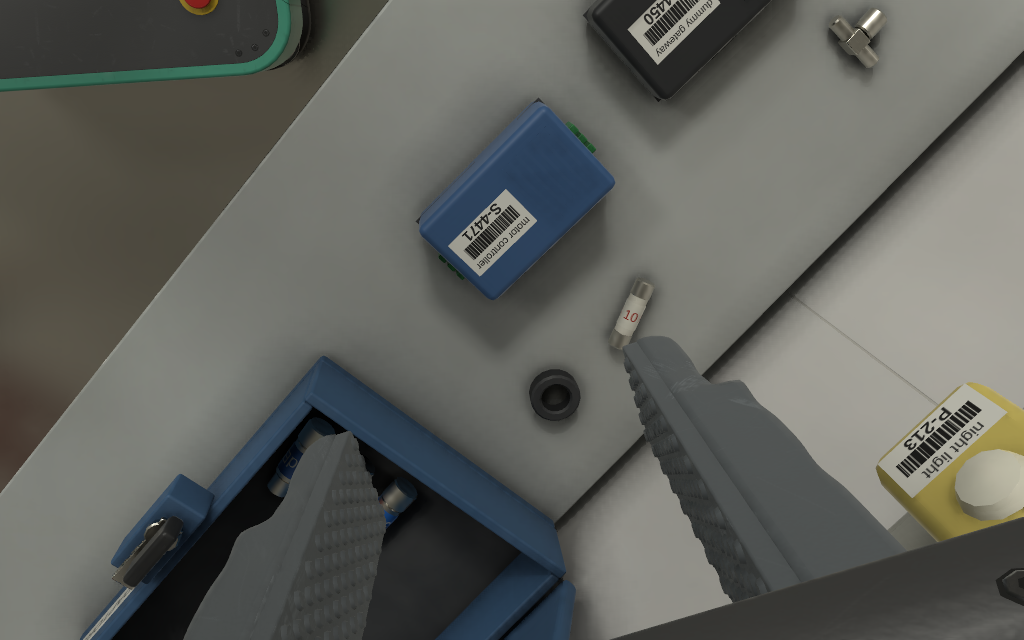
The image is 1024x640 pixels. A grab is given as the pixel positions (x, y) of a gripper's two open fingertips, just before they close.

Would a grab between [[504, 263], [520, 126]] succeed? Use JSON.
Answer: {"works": false, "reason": "too_narrow"}

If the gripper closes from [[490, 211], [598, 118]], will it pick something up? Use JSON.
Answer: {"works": false, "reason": "finger_hits_object"}

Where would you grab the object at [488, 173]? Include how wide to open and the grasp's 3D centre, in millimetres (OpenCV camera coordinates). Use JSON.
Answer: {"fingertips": [[462, 147], [559, 244]], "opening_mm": 90, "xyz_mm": [0, -79, 530]}

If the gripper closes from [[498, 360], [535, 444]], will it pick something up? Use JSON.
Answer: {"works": false, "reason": "slips"}

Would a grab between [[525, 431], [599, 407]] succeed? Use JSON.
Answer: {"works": false, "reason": "slips"}

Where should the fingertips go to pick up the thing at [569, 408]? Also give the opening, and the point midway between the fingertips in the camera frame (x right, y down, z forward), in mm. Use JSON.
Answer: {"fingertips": [[515, 404], [590, 379]], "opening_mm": 57, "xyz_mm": [30, 52, 594]}

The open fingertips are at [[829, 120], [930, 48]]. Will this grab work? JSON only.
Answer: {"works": false, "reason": "misses"}

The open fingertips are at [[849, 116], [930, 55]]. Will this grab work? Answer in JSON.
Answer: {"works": false, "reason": "misses"}

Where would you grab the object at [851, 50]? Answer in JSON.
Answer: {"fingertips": [[829, 61], [891, 5]]}

